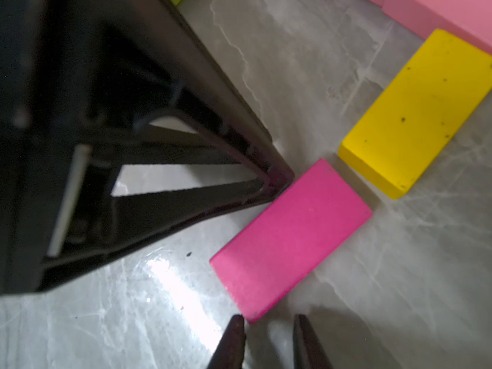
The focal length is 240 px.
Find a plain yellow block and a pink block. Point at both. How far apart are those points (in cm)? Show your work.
Plain yellow block: at (410, 122), depth ~ 9.2 cm
Pink block: at (317, 213), depth ~ 9.2 cm
Difference in the image plane ~ 4.8 cm
Depth difference = 9.2 - 9.2 = 0.0 cm
Total distance = sqrt(difference in the image plane**2 + depth difference**2) = sqrt(4.8**2 + 0.0**2) = 4.8 cm
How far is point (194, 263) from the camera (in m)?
0.11
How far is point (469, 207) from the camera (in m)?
0.10
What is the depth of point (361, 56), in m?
0.12
